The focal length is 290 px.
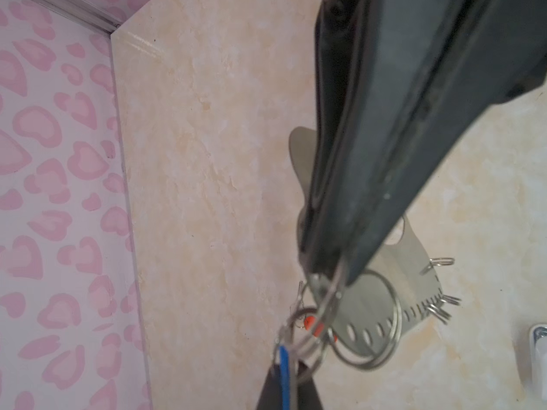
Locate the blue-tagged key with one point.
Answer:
[284,377]

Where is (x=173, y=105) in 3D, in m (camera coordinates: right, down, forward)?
(-0.182, -0.171, 0.552)

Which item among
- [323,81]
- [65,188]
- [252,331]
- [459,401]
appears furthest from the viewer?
[65,188]

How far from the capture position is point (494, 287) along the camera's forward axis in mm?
289

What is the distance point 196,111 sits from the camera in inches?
20.53

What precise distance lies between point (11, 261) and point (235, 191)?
14.53 inches

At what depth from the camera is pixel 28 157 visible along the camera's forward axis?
526 mm

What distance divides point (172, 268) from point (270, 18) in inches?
16.77

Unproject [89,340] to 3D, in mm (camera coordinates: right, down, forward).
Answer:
(-336, 233, 545)

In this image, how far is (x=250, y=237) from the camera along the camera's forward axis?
17.92 inches

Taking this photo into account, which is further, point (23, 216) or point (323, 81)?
point (23, 216)

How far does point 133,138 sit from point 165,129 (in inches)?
3.87

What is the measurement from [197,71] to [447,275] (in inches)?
18.96

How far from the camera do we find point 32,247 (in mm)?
506

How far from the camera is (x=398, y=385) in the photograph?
1.102ft

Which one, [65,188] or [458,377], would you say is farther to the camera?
[65,188]

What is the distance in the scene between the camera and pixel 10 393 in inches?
17.67

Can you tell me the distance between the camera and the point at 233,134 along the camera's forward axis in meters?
0.476

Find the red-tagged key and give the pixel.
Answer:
(309, 322)
